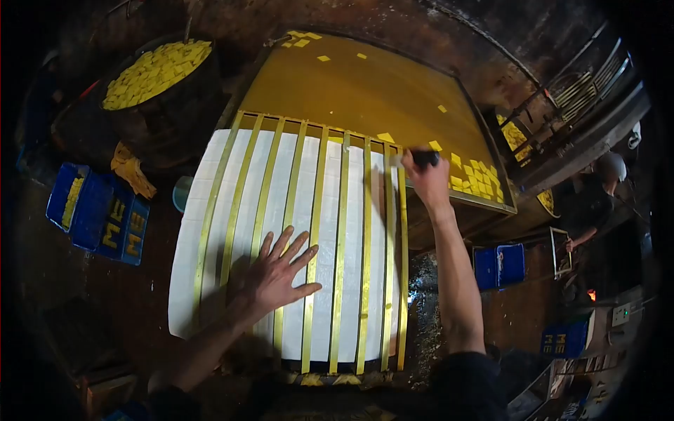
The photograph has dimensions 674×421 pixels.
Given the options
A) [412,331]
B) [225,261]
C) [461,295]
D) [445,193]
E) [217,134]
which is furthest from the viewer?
[412,331]

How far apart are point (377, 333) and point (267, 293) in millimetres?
245

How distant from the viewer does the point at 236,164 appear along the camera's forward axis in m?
0.448

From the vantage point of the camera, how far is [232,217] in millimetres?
399

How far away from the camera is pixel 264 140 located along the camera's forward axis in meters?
0.478

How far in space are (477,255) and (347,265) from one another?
1551 mm

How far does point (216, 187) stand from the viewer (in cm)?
40.4

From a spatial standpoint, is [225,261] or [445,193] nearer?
[445,193]

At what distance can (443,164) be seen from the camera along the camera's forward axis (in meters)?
0.331

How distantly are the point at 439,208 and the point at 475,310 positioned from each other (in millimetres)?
185

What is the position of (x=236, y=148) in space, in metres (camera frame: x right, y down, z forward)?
(-0.235, -0.150, 0.459)

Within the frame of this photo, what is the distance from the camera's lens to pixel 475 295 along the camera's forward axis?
282mm

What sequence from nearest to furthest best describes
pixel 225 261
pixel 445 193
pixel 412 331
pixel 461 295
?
pixel 461 295, pixel 445 193, pixel 225 261, pixel 412 331

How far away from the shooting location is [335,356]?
364mm

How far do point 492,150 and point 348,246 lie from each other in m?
0.978

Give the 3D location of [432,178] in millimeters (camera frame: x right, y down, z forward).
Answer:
(158, -57, 330)

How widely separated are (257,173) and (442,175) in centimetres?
38.0

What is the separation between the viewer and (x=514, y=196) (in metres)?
0.770

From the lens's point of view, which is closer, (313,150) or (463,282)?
(463,282)

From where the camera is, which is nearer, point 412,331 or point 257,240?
point 257,240

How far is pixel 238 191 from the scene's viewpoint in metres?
0.416

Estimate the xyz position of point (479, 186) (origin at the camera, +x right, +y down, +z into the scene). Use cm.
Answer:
(61.3, -11.1, 77.9)

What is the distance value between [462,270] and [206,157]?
0.571m
